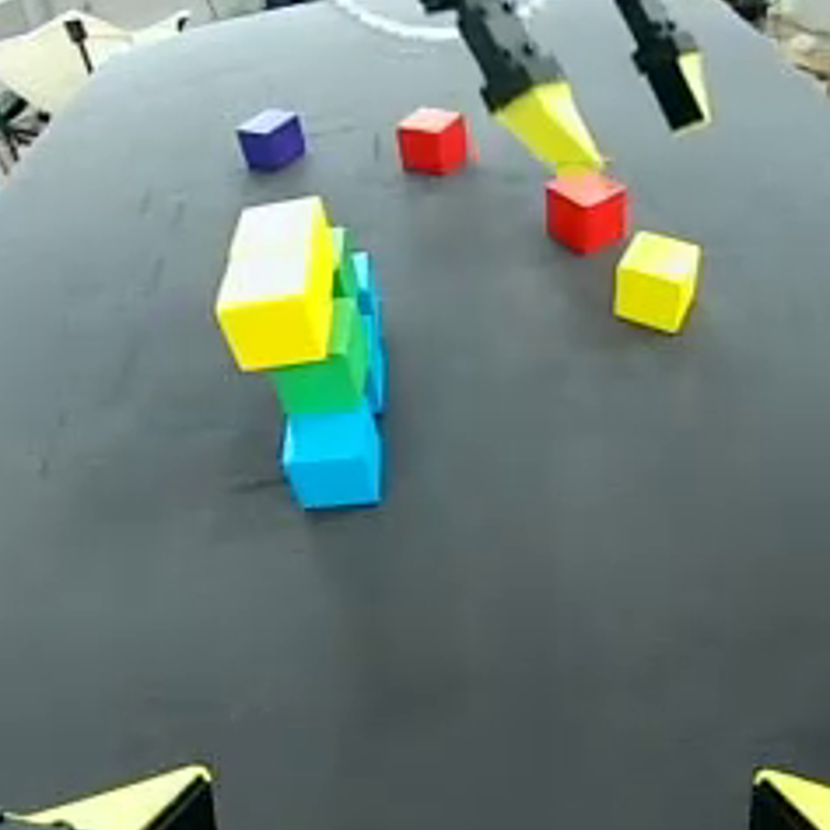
(1) i wonder if the end blue cube near x=330, y=453 is wider than 2 centimeters
Solution: Yes.
(2) What distance is the yellow cube near x=660, y=271 from the camera at, in cm? A rough figure will do. Number only.
Solution: 30
(3) How far away does the purple cube near x=271, y=138 sit from the point where this was shot, in cm? A rough figure will do. Number only.
Solution: 41
